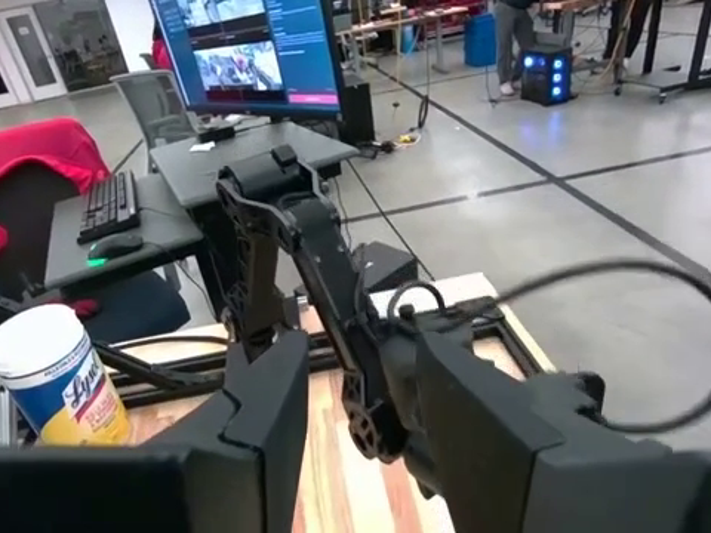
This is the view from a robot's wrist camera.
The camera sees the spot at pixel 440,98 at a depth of 207 in.
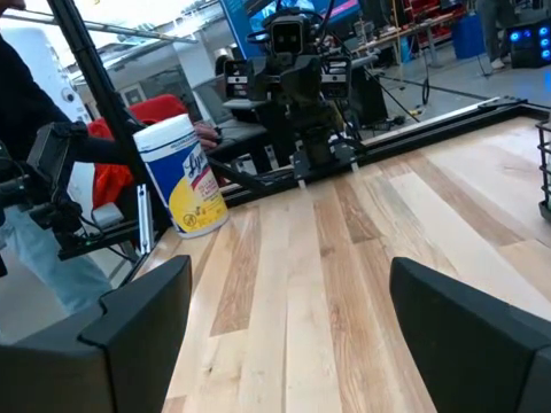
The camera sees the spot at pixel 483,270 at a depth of 14 in.
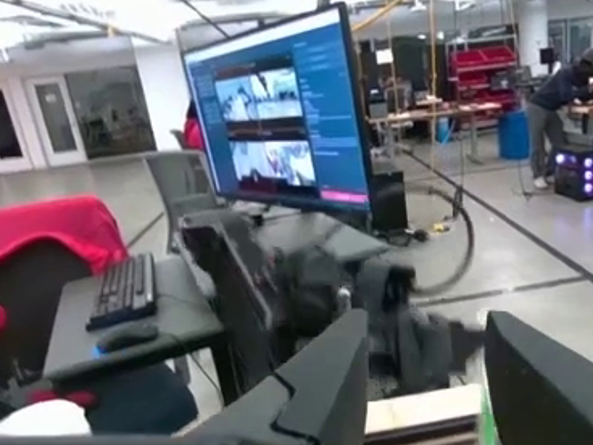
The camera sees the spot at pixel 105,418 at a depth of 60 in.
